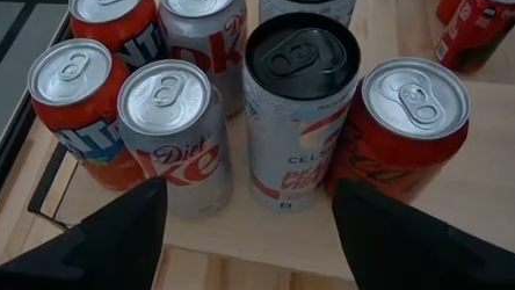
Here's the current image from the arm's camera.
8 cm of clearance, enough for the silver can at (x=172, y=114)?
Yes.
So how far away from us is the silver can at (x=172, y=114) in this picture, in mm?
Approximately 203 mm.
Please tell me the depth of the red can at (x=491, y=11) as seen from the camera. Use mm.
Approximately 431 mm.
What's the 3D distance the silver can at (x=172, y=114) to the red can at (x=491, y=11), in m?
Approximately 0.43 m.
